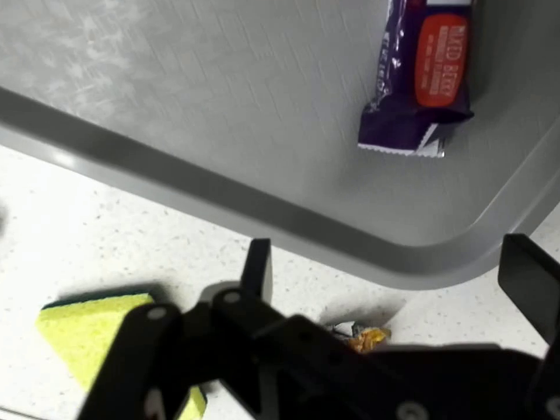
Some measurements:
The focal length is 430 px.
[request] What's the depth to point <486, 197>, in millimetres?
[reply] about 220 millimetres
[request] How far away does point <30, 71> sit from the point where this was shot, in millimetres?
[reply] about 201 millimetres
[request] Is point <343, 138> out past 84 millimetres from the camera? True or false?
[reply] true
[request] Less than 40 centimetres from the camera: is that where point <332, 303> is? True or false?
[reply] true
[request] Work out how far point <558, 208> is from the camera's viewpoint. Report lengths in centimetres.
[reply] about 22 centimetres
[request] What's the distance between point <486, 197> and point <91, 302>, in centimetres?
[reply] about 23 centimetres
